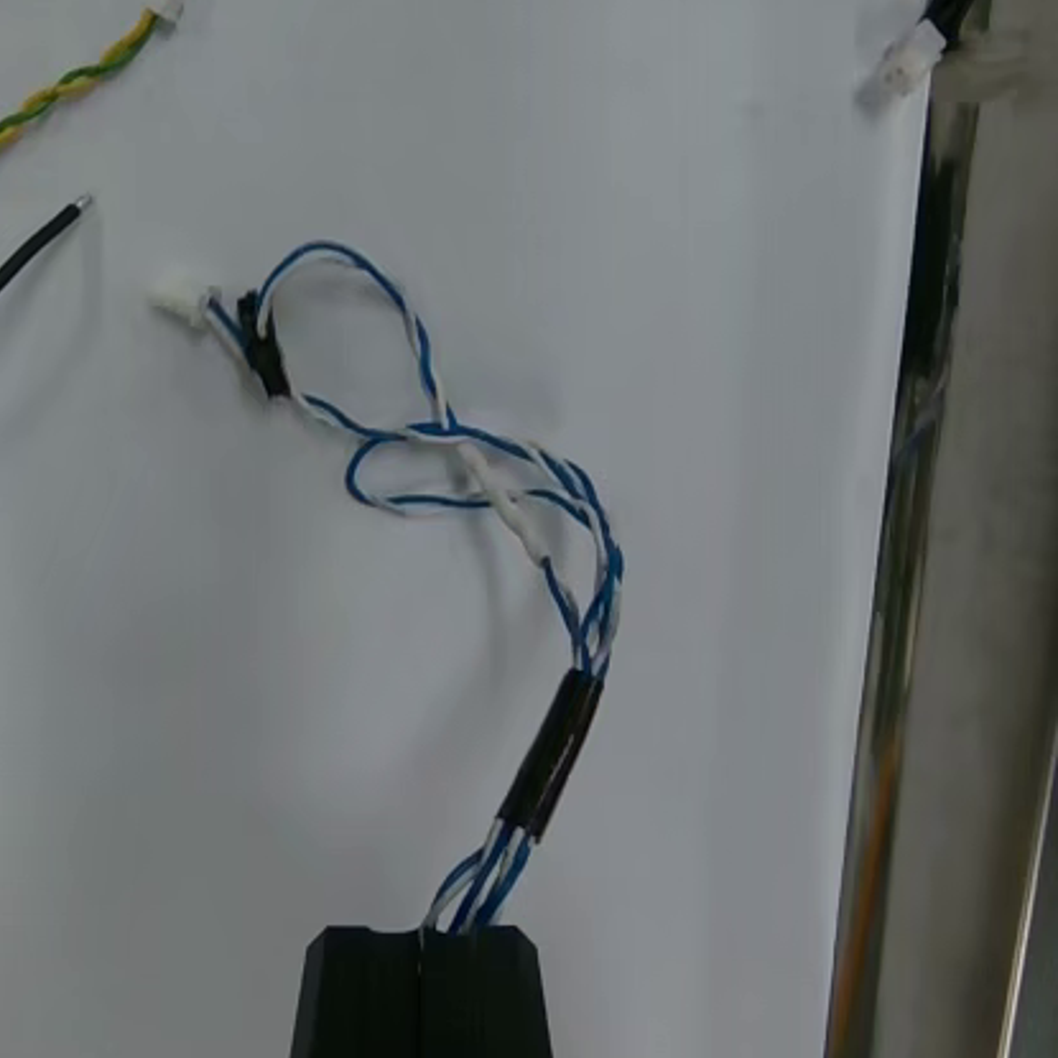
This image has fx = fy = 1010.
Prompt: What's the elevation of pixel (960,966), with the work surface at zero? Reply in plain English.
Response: Pixel (960,966) is 0.019 m above the work surface.

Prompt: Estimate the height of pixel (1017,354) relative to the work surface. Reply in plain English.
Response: Pixel (1017,354) is 0.015 m above the work surface.

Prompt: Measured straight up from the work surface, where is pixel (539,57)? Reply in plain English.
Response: Relative to the work surface, the height of pixel (539,57) is 0.000 m.

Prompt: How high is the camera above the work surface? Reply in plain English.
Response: The camera is 0.142 m above the work surface.

